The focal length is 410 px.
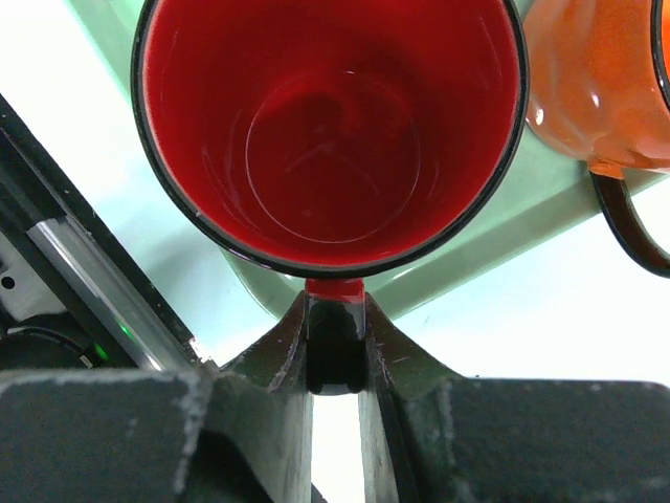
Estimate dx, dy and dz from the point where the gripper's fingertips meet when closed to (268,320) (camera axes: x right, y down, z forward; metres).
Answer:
(-0.034, 0.016, 0.054)

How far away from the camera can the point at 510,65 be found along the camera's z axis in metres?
0.10

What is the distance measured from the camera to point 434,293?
7.38 inches

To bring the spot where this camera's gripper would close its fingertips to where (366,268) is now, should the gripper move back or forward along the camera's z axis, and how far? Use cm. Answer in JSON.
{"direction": "back", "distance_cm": 5.5}

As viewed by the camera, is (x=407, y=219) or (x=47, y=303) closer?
(x=407, y=219)

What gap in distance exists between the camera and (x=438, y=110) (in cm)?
13.3

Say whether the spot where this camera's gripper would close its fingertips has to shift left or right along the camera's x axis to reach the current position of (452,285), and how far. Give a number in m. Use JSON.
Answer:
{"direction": "right", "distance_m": 0.053}

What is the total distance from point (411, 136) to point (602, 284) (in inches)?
5.01

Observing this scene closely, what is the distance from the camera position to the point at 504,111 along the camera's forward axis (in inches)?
3.95

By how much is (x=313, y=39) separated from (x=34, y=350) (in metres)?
0.17

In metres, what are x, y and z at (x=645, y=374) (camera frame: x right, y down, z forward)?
(0.160, 0.063, 0.211)

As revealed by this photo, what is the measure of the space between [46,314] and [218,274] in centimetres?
8.2

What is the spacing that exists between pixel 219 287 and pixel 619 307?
0.20 meters

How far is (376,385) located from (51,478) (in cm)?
4.7

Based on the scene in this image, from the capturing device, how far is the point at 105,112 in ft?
0.59

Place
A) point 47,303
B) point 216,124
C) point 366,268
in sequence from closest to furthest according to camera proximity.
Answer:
point 366,268 < point 216,124 < point 47,303

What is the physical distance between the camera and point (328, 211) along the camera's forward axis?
0.16 m

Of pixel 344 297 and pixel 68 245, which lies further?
pixel 68 245

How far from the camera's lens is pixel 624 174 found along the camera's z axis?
17.5cm

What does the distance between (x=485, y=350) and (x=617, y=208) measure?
0.292 ft

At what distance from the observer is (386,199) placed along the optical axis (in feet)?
0.51

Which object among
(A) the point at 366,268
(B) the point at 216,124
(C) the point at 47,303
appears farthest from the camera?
(C) the point at 47,303

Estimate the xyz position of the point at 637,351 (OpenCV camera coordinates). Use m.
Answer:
(0.153, 0.050, 0.208)

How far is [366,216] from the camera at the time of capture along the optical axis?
156mm

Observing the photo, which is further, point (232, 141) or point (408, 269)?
point (408, 269)

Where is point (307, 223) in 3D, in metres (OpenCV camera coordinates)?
(-0.012, -0.011, 0.155)

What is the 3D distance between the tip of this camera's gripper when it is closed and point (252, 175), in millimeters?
55
